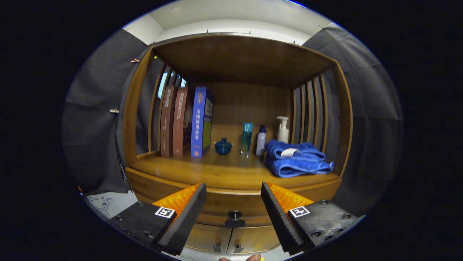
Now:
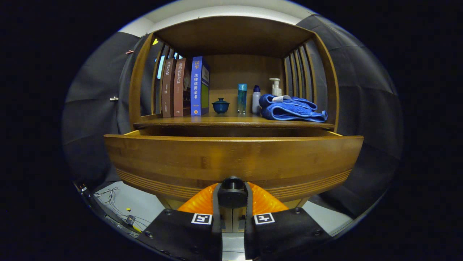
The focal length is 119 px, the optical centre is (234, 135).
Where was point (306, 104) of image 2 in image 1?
[315, 156]
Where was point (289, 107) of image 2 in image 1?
[297, 163]
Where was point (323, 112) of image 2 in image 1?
[331, 164]
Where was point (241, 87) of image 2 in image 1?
[247, 128]
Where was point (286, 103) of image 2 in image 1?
[295, 159]
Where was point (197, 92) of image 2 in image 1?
[199, 132]
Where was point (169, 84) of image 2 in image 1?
[168, 118]
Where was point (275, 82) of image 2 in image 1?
[283, 121]
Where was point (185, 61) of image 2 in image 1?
[186, 91]
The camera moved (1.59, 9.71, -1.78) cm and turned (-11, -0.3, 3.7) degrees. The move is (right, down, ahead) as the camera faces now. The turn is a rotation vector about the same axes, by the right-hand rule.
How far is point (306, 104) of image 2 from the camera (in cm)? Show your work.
Same point in image 1: (315, 156)
Lens distortion: too large to triangulate
Depth by eye ≈ 27.6 cm
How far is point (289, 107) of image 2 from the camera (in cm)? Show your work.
Same point in image 1: (297, 163)
Lens distortion: too large to triangulate
Depth by eye ≈ 26.4 cm
